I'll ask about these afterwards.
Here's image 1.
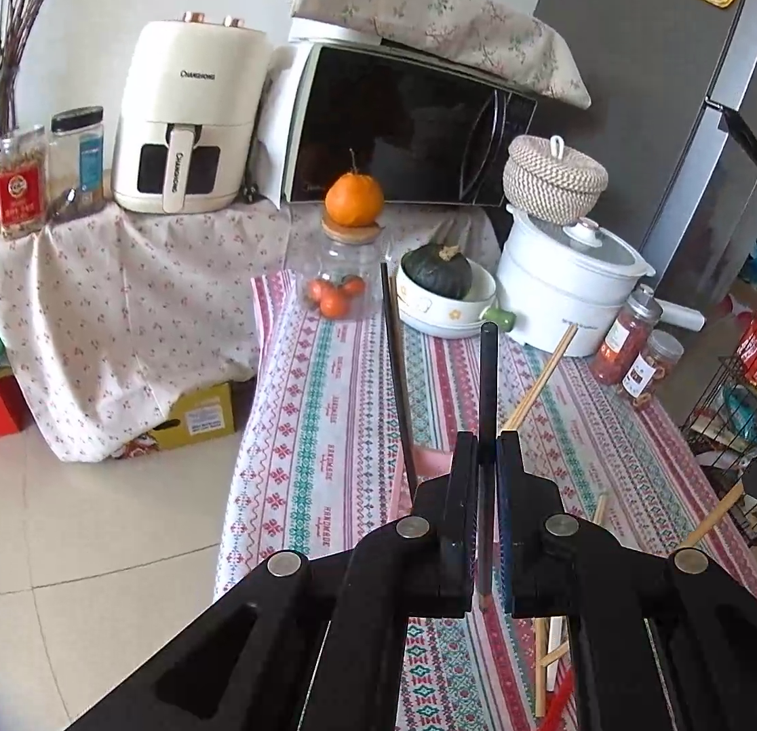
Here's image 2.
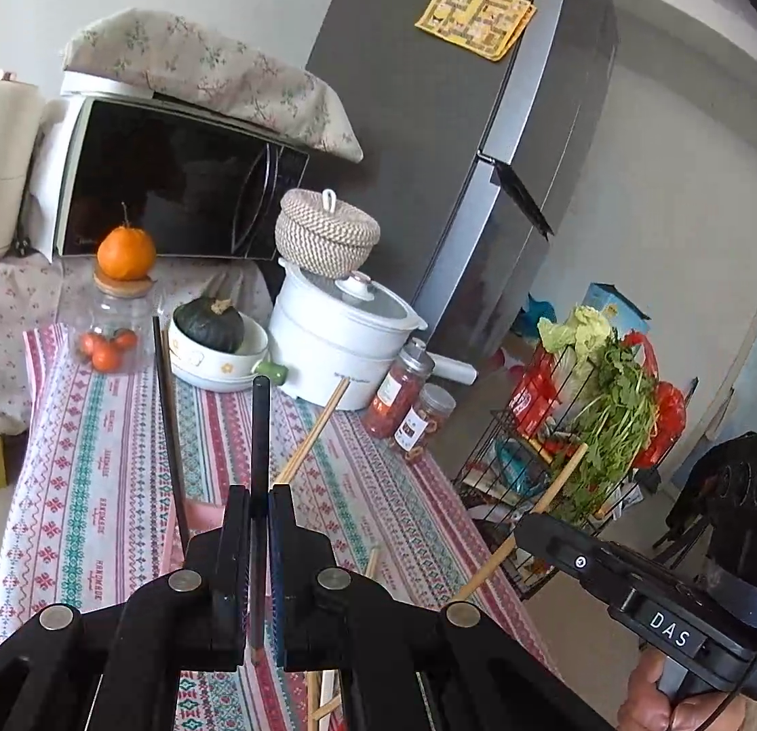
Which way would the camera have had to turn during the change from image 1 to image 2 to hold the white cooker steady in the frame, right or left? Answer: left
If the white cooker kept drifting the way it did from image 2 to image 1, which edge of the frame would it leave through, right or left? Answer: right
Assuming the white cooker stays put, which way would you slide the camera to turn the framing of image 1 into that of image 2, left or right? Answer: right
